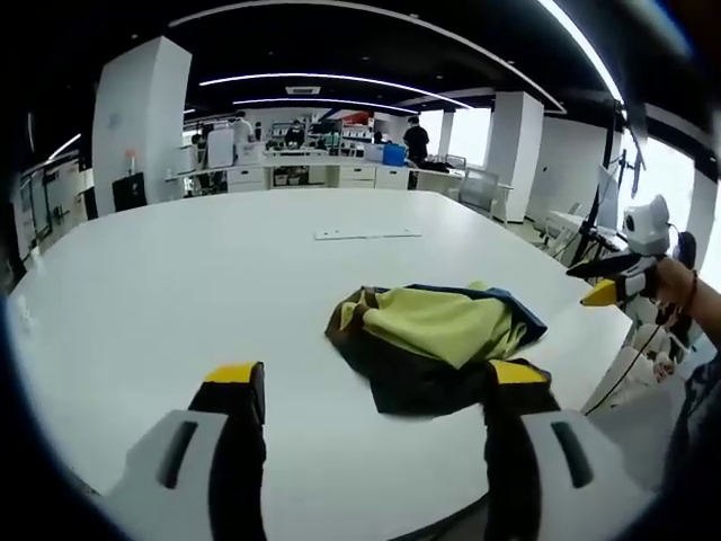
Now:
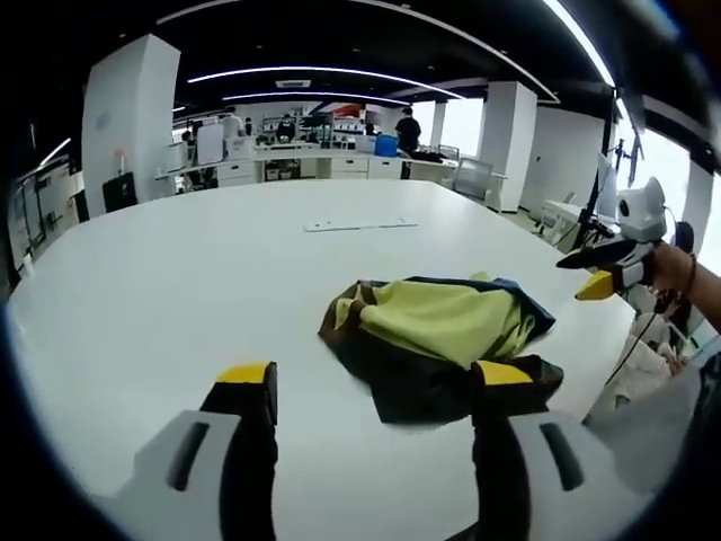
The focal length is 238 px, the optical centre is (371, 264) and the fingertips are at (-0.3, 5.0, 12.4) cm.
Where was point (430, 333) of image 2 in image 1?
[427, 335]
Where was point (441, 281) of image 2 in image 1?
[438, 289]
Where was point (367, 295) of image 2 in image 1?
[370, 300]
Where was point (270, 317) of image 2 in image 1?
[280, 318]
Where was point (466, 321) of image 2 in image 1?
[459, 326]
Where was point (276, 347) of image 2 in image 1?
[281, 348]
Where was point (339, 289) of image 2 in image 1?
[344, 294]
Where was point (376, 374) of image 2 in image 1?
[376, 370]
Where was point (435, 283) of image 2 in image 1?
[432, 291]
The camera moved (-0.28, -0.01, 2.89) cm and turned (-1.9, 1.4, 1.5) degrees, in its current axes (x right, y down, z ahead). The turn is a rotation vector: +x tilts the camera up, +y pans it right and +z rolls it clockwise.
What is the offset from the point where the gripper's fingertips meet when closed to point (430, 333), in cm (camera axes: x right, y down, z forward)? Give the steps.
Same point in image 1: (427, 335)
Lens distortion: small
With the camera's turn undone = (427, 335) rotated by (1.9, -1.4, -1.5) degrees = (422, 325)
Disparity in x = 422 - 430 = -8 px, too small to triangulate
Depth ~ 22.7 cm
Right of the camera ~ 6.0 cm
Down from the camera ~ 6.9 cm
From the fingertips = (right, down, depth) - fingertips = (6.0, 6.9, 22.7) - (-0.3, 5.0, 12.4) = (6.3, 1.9, 10.3) cm
Between the fingers? no
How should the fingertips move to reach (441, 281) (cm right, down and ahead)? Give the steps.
Same point in image 1: (438, 289)
Lens distortion: small
With the camera's turn undone = (438, 289) rotated by (1.9, -1.4, -1.5) degrees = (432, 279)
Disparity in x = 432 - 441 = -9 px, too small to triangulate
Depth ~ 30.8 cm
Right of the camera ~ 9.3 cm
Down from the camera ~ 2.2 cm
From the fingertips = (right, down, depth) - fingertips = (9.3, 2.2, 30.8) - (-0.3, 5.0, 12.4) = (9.6, -2.8, 18.4) cm
Between the fingers? no
